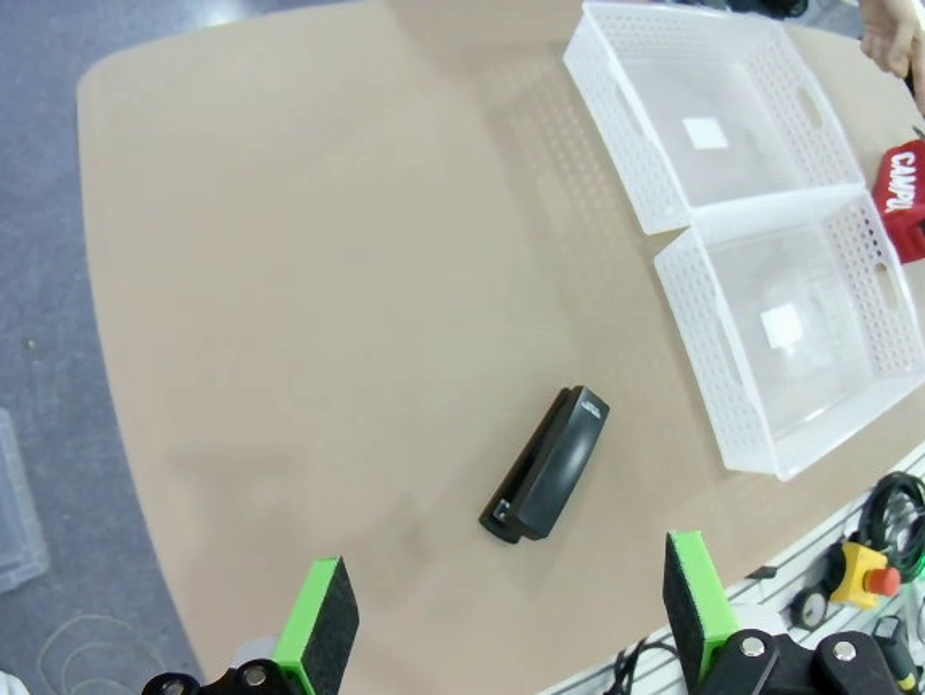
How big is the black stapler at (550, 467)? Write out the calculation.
True size ≈ 11.9 cm
Edge pixels: (504, 539), (596, 397)
Size in pixels = √((596 - 504)² + (539 - 397)²) = 169 px
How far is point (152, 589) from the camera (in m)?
1.094
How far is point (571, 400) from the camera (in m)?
0.404
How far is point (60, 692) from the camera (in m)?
0.997
